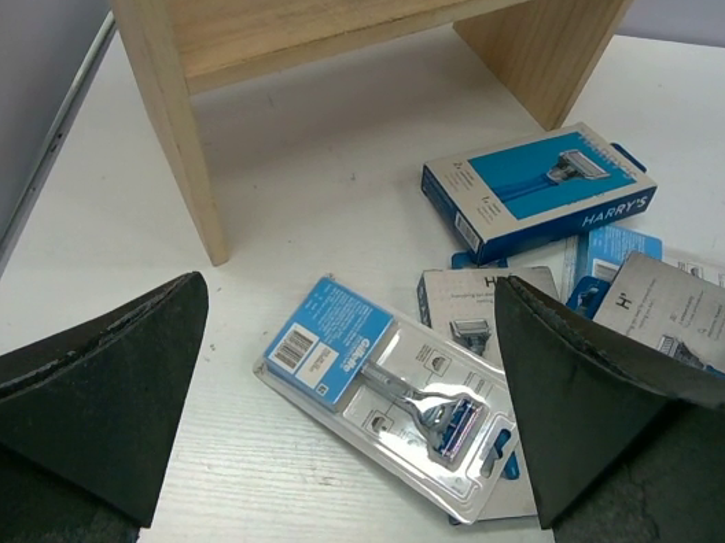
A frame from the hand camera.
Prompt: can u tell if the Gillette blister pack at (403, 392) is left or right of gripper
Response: Right.

